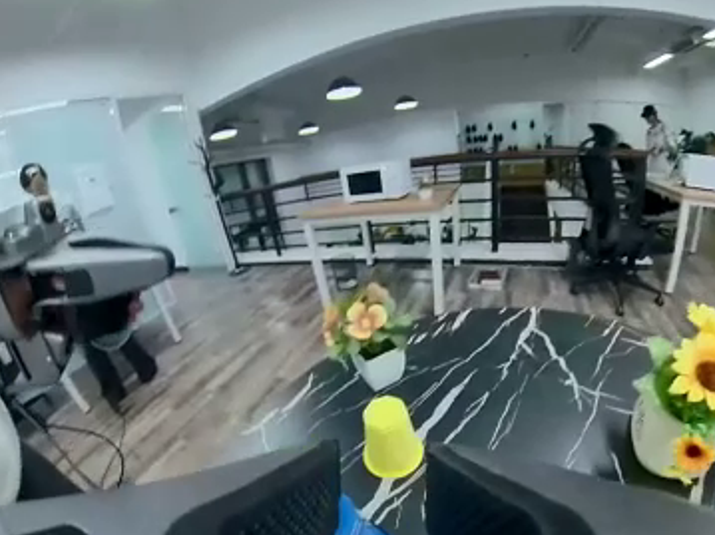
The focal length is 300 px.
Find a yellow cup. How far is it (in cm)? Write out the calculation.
Pixel: (395, 450)
Edges: (365, 437), (417, 437)
Apparent size = 417 − 365 = 52 px
Physical size ≈ 6.0 cm
Distance = focal length × physical size ÷ apparent size = 300 × 6.0 ÷ 52 = 34.6 cm
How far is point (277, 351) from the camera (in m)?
1.947
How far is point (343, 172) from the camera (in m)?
2.037
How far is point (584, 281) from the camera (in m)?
2.112
